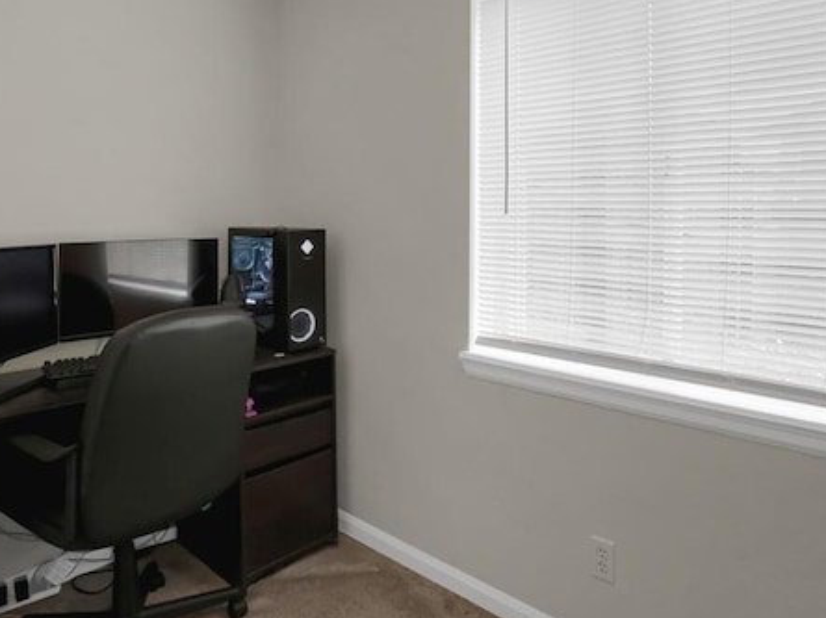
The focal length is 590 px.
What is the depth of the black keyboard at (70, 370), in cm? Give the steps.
Opposite edges: (41, 369), (98, 361)
Physical size: about 18.9 cm
Size in pixels = sqrt((98 - 41)^2 + (369 - 361)^2) = 58 px
Depth = focal length * physical size / size in pixels = 590 * 18.9 / 58 = 192.3 cm
